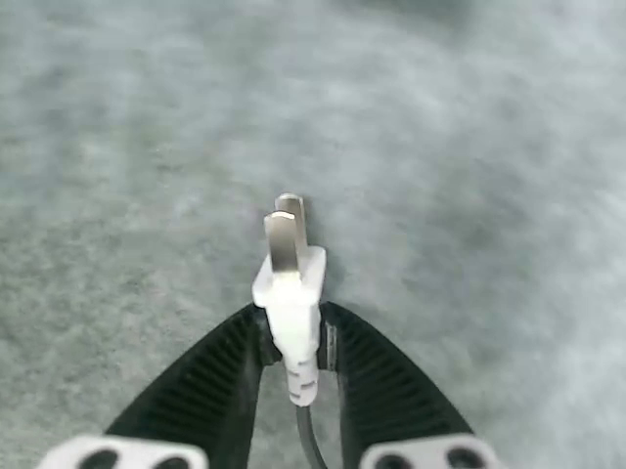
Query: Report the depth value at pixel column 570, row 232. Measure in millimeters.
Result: Roughly 122 mm from the viewpoint.
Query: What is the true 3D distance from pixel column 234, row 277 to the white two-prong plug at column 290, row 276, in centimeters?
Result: Around 2.3 cm.
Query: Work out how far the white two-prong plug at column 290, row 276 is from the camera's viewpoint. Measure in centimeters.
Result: Maybe 10.9 cm.
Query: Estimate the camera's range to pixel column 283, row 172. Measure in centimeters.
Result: 11.0 cm, roughly.
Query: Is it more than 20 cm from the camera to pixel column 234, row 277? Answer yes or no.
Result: No
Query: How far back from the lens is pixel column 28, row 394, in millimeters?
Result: About 139 mm from the camera.
